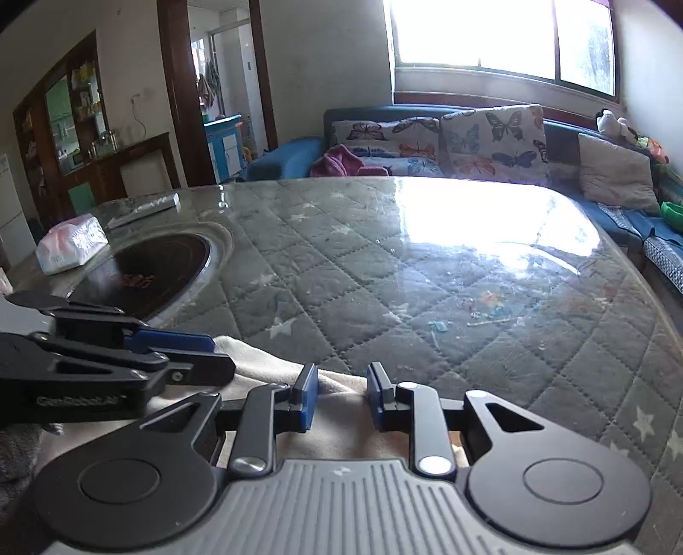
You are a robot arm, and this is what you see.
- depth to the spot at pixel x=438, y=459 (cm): 6.0
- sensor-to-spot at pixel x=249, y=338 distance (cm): 22.8
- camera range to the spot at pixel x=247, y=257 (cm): 33.2
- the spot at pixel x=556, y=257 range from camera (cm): 28.0
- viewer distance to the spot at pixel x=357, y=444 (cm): 13.5
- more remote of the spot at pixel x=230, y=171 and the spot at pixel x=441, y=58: spot at pixel x=230, y=171
